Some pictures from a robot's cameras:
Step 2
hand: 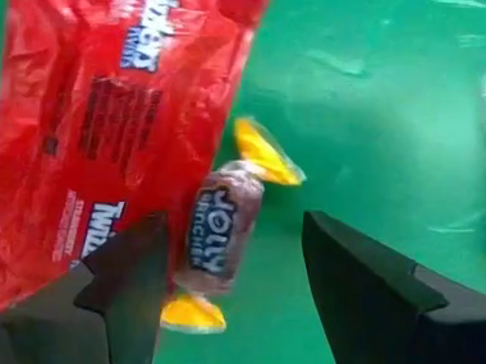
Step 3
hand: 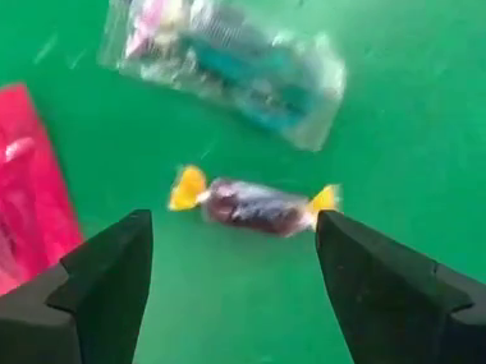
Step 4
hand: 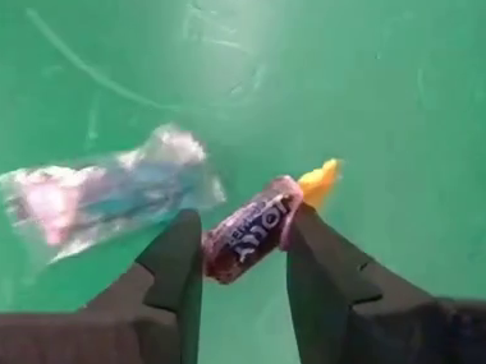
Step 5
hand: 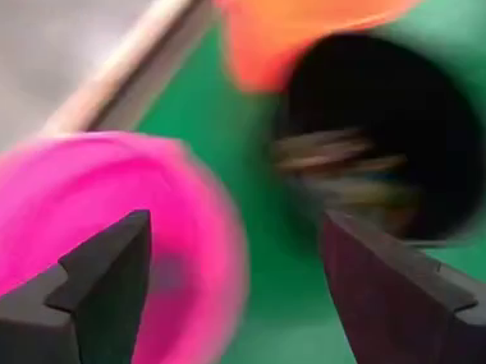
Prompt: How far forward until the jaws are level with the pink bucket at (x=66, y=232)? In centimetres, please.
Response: 15.8

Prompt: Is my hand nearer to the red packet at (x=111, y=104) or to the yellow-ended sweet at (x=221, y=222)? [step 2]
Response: yellow-ended sweet

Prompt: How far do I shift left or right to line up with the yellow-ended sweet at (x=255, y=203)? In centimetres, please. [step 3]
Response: 0.8 to the right

